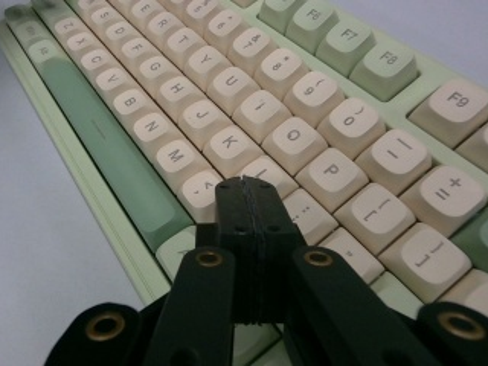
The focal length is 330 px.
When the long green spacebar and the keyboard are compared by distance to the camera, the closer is the long green spacebar.
